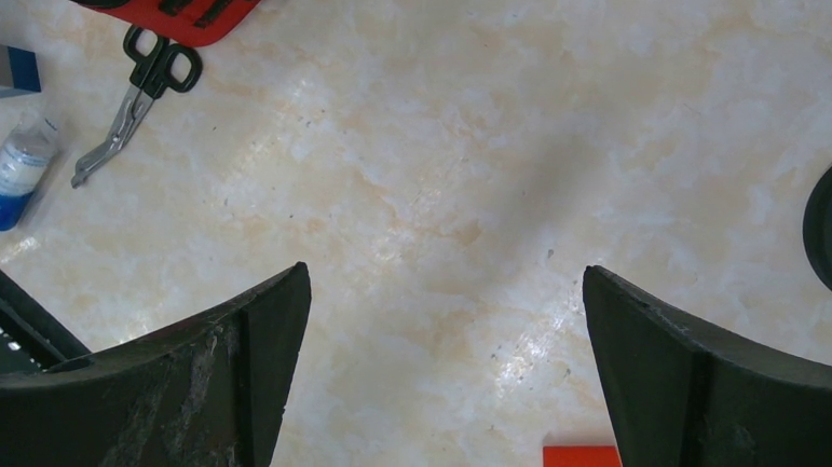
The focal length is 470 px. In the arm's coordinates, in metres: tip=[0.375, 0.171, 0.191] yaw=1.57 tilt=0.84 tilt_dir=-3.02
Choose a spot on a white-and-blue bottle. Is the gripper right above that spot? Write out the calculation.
White-and-blue bottle: at (29, 143)
Where the gripper would land: (483, 231)
Offset right in the image ~ -0.338 m
Offset up in the image ~ 0.061 m
Image right, in the arm's axes = (cos(yaw), sin(yaw)) = (cos(1.57), sin(1.57)) = (0.001, 1.000)
Image up, in the arm's axes = (-sin(yaw), cos(yaw)) = (-1.000, 0.001)
Move = offset right * image right + offset up * image up = -0.338 * (0.001, 1.000) + 0.061 * (-1.000, 0.001) = (-0.061, -0.338) m
Target = tip + move = (0.375, 0.171) + (-0.061, -0.338) = (0.314, -0.167) m
Distance to move = sqrt((-0.061)**2 + (-0.338)**2) = 0.343 m
Lined up (within 0.02 m)? 0.343 >= 0.02, so no
